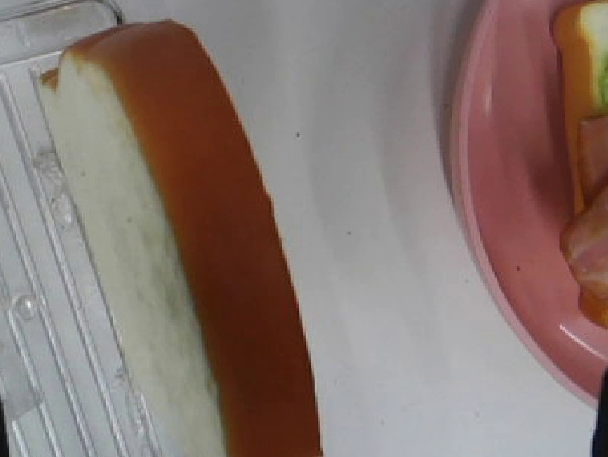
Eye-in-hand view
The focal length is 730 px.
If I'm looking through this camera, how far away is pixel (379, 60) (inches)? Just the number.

10.2

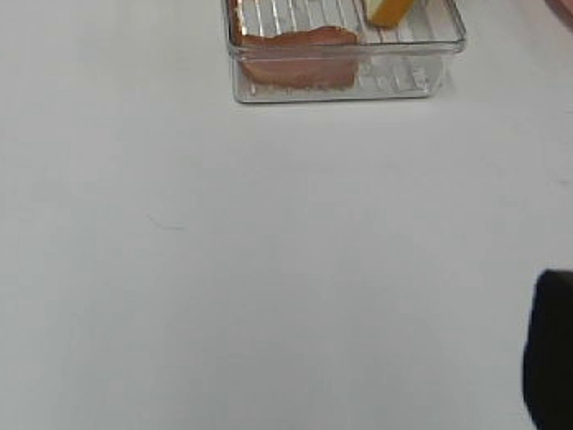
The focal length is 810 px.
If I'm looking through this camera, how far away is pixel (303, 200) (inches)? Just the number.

17.3

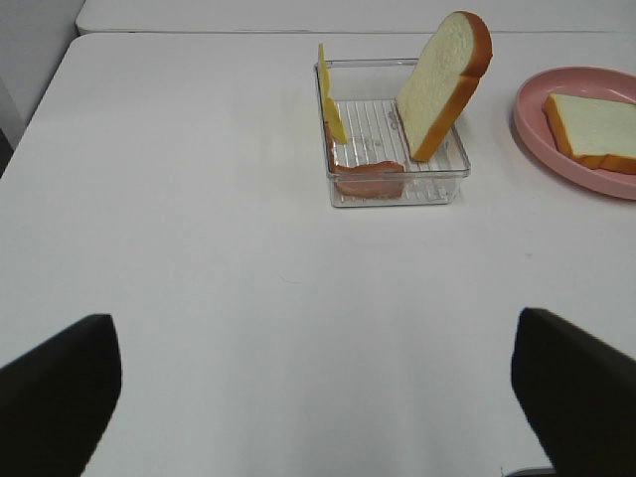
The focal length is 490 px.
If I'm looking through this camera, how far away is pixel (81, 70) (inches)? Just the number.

24.2

